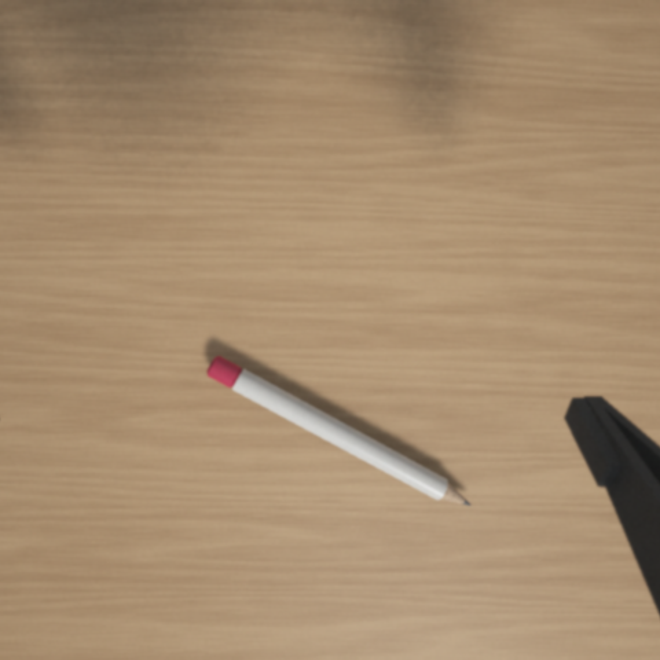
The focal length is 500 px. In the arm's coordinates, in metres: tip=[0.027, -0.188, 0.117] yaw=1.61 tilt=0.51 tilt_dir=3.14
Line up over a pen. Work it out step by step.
Pen: at (332, 429)
Going straight down, the gripper lands at: (298, 348)
Error right in the picture: about 0.010 m
Error up in the picture: about -0.024 m
Picture right, in the arm's axes = (cos(yaw), sin(yaw)) = (cos(1.61), sin(1.61)) = (-0.039, 0.999)
Picture up, in the arm's axes = (-sin(yaw), cos(yaw)) = (-0.999, -0.039)
Move = error right * picture right + error up * picture up = 0.010 * (-0.039, 0.999) + (-0.024) * (-0.999, -0.039) = (0.024, 0.011) m
Target = tip + move = (0.027, -0.188) + (0.024, 0.011) = (0.051, -0.177) m
Distance to move = sqrt(0.024^2 + 0.011^2) = 0.026 m
Lined up to begin with (within 0.02 m)? 0.026 >= 0.02, so no
